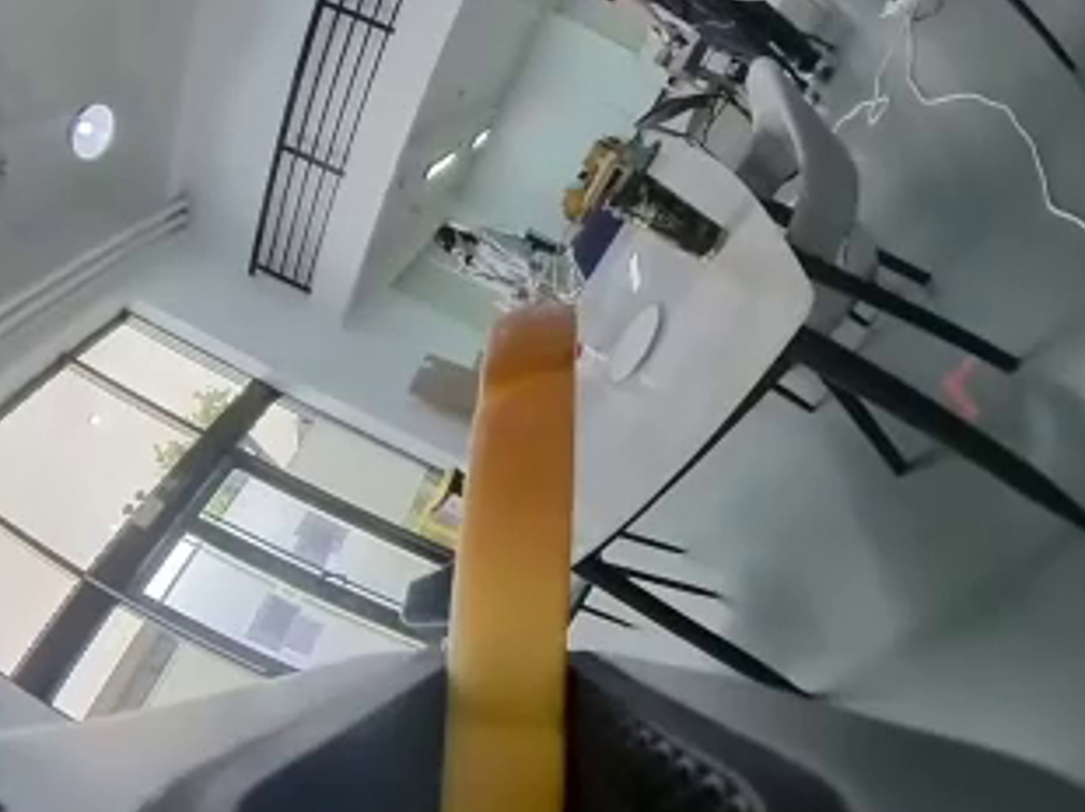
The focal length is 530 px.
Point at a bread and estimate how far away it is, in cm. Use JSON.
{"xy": [509, 565], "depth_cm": 10.0}
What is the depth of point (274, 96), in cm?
466.2
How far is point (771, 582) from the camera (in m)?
1.317
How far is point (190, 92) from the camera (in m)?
4.707
